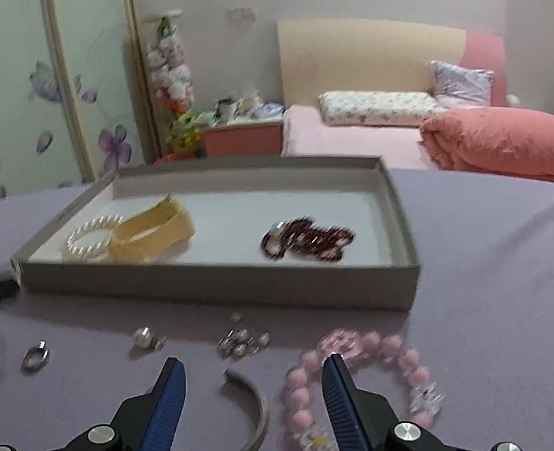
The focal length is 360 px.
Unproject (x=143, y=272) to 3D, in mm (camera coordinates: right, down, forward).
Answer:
(-90, 30, 228)

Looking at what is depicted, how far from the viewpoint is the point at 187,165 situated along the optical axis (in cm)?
41.2

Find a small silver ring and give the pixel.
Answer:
(36, 356)

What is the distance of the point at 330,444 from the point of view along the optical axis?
141 millimetres

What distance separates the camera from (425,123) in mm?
1402

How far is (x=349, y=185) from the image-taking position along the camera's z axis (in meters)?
0.381

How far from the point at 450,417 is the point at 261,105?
2123mm

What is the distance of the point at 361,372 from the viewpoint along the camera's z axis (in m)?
0.179

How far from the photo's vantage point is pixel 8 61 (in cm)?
95.6

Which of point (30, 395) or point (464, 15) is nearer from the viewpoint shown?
point (30, 395)

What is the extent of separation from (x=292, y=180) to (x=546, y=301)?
0.280m

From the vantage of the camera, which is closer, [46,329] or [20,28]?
[46,329]

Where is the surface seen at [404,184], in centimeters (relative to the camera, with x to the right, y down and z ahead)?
(14.6, -4.9, 39.2)

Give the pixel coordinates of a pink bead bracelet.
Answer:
(400, 348)

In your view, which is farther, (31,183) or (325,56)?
(325,56)

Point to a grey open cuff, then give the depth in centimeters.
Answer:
[250, 449], 13.8 centimeters

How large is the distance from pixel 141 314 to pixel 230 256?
0.287 ft

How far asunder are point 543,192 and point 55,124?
1.636 metres

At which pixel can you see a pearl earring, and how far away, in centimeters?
[146,339], 20.0 centimeters

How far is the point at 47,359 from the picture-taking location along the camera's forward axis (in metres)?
0.195

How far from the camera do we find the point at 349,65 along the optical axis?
1.983 metres

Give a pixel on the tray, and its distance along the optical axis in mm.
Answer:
[221, 287], 225 mm
